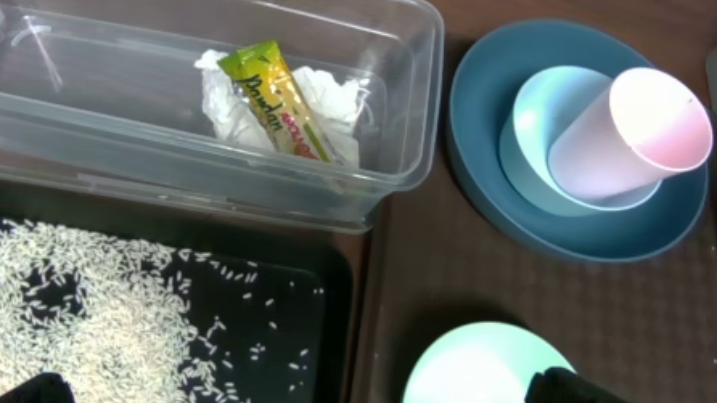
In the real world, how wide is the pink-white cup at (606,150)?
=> approximately 68 mm
